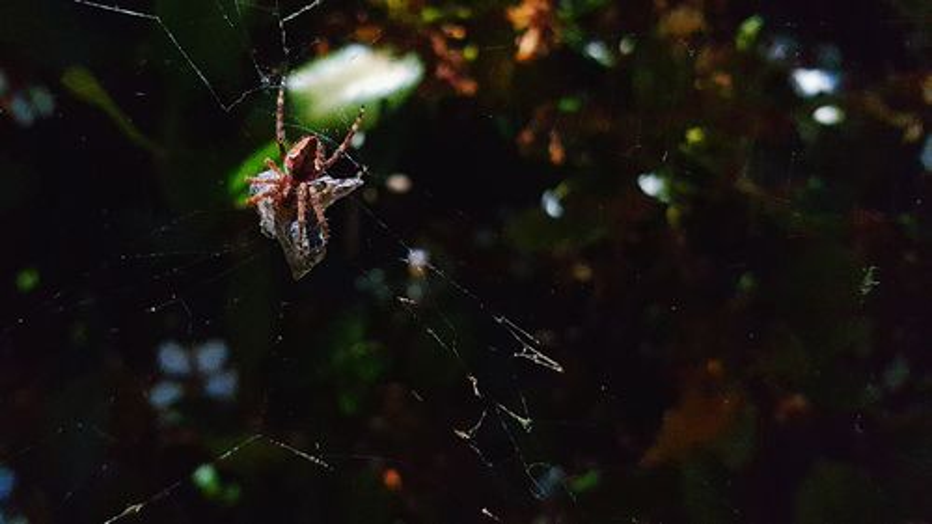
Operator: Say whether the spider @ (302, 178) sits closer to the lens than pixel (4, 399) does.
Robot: no
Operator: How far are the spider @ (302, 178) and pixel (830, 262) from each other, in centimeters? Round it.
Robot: 8 cm
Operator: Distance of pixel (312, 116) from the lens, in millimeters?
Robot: 242 mm
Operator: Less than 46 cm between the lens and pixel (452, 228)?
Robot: yes
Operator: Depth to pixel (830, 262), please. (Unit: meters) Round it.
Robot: 0.24 m
